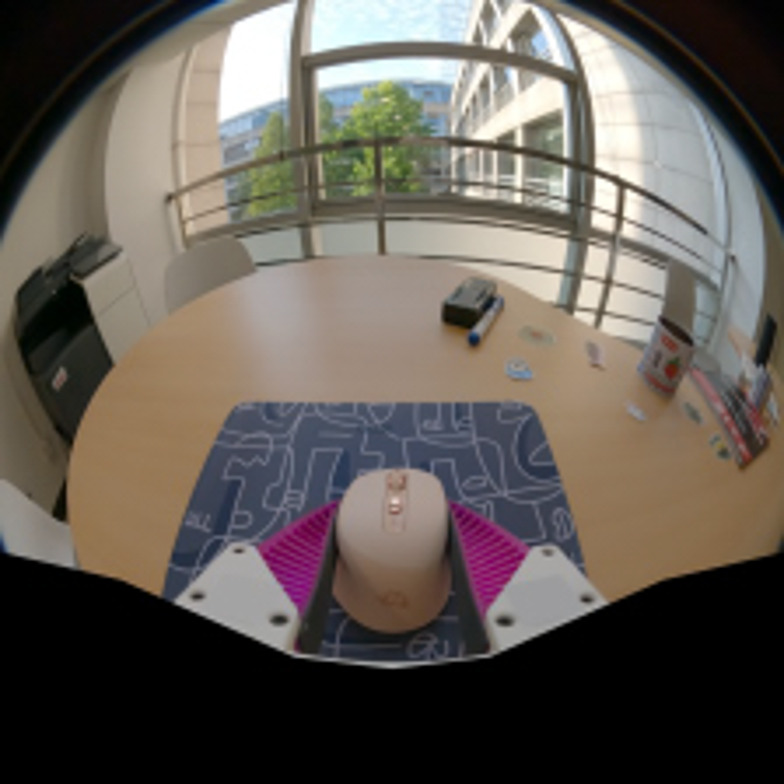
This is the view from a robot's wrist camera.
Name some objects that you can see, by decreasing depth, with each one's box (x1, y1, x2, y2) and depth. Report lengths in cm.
- white chair: [164, 238, 256, 312]; 88.2 cm
- blue marker pen: [469, 294, 504, 346]; 40.4 cm
- black box: [441, 276, 497, 329]; 39.4 cm
- sticker: [518, 326, 556, 346]; 38.7 cm
- sticker: [584, 340, 606, 368]; 34.8 cm
- sticker: [504, 357, 532, 382]; 32.7 cm
- dark blue mouse pad: [164, 402, 584, 662]; 23.2 cm

